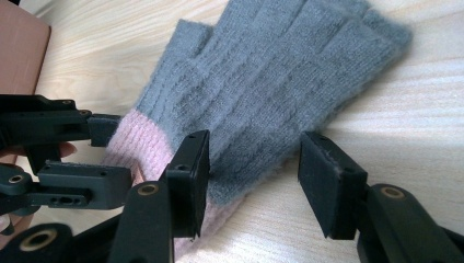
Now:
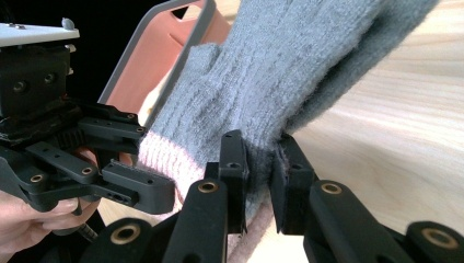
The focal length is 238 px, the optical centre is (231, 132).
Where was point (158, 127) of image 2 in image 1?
moved
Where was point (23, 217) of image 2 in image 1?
out of view
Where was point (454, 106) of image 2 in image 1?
[146, 11]
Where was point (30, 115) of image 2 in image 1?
out of view
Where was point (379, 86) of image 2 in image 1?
[116, 17]
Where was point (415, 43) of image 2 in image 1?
out of view
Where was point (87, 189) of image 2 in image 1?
moved
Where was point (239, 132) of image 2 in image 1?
moved
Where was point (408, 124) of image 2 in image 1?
[129, 35]
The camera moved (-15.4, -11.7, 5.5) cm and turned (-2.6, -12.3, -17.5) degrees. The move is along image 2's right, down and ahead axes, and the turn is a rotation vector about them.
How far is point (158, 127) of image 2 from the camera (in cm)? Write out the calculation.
Same point in image 1: it moved, so can't triangulate
Depth ≈ 14.3 cm
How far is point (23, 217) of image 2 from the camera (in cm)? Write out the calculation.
Same point in image 1: out of view, so can't triangulate
Depth ≈ 15.8 cm
